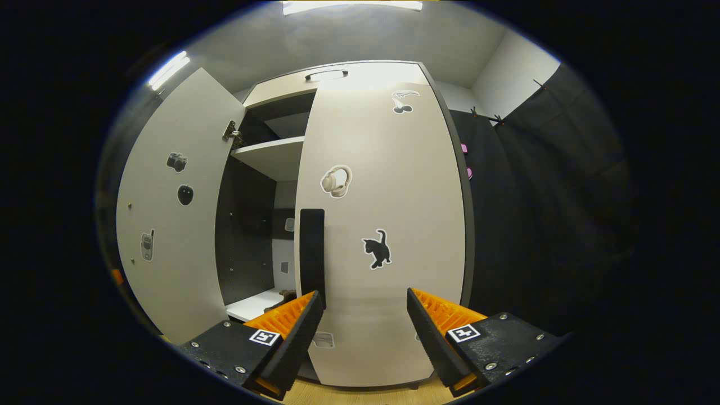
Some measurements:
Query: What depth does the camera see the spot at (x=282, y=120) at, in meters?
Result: 0.465 meters.
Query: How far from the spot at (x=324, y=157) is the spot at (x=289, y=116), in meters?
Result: 0.324 meters.
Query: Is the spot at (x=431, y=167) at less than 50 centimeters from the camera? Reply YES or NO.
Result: YES.
